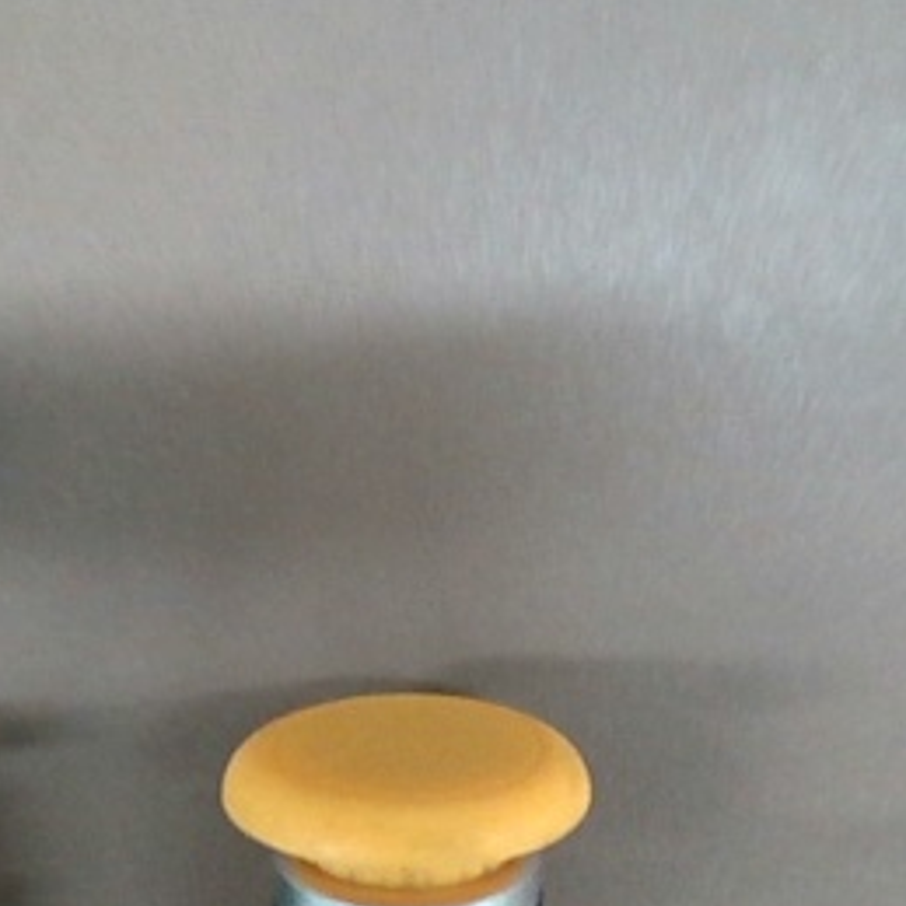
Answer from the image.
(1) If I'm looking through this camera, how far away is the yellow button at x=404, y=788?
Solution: In camera coordinates, the yellow button at x=404, y=788 has a depth of 15 centimetres.
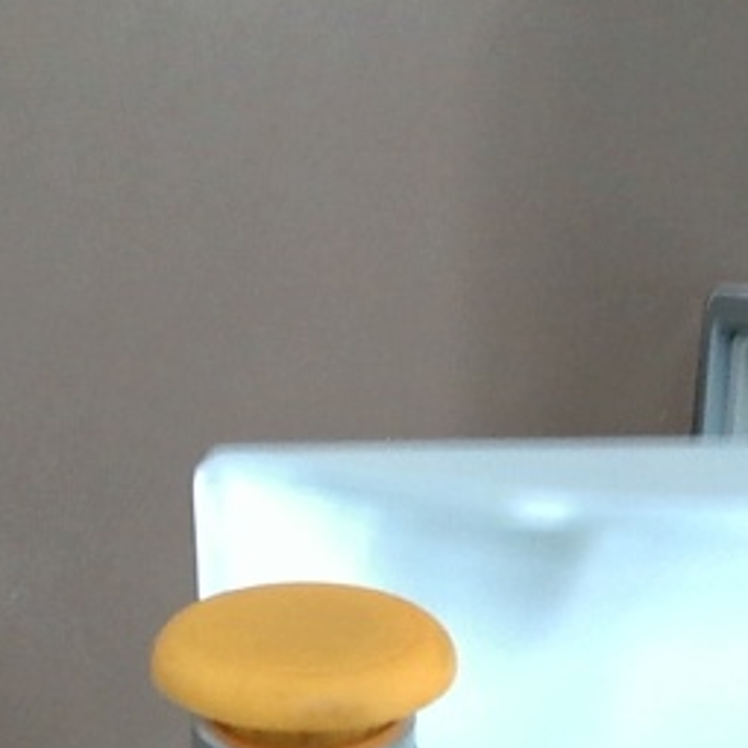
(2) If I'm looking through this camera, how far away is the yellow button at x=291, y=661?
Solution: In camera coordinates, the yellow button at x=291, y=661 has a depth of 14 centimetres.
